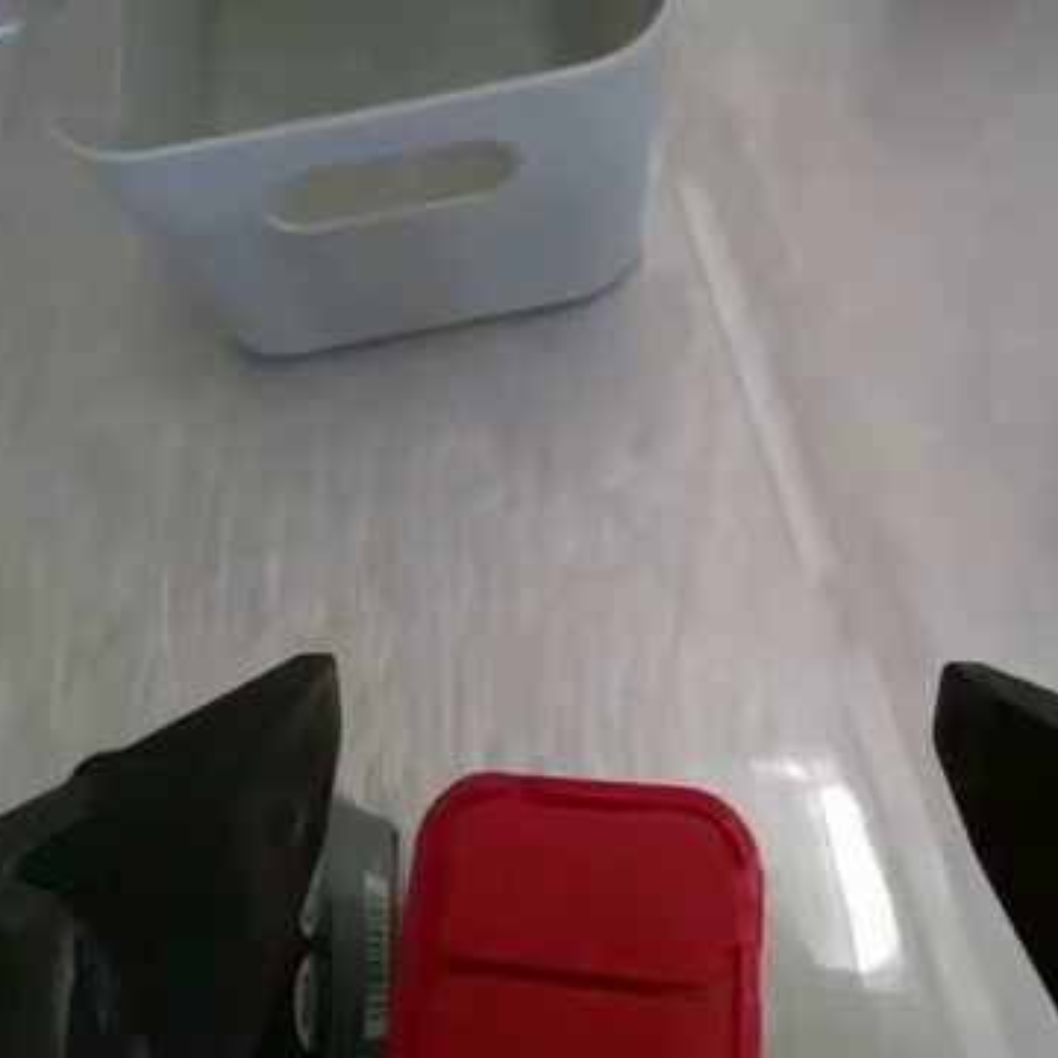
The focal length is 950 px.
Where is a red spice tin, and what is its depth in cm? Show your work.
Pixel: (574, 903)
Edges: (404, 915), (762, 915)
Size in the image = 762 - 404 = 358 px
Real size ≈ 4.9 cm
Depth = focal length · real size / size in the image = 950 · 4.9 / 358 = 13.0 cm
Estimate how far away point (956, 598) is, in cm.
22.6
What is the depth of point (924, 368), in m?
0.26
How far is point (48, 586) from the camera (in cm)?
25.1
